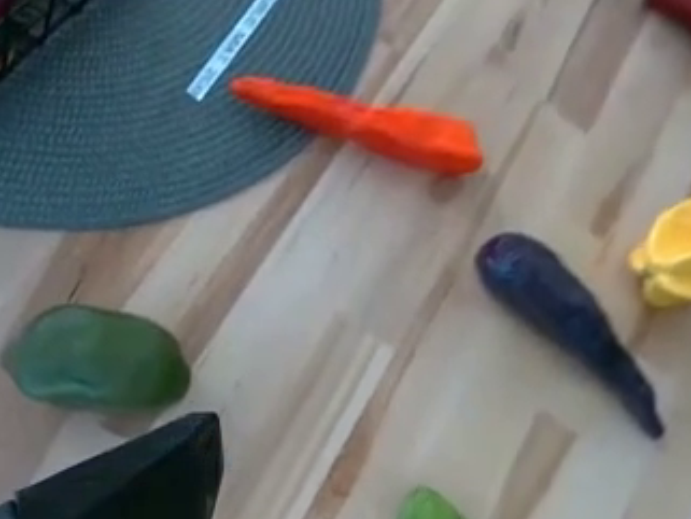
Question: Need the left-right offset of the green fruit at (97, 358) wrt the fingertips. (Unit: cm)
Answer: Left: 15.5 centimetres.

Question: What forward advance puts the fingertips level with the green fruit at (97, 358) (cm)?
Answer: Around 18.1 centimetres.

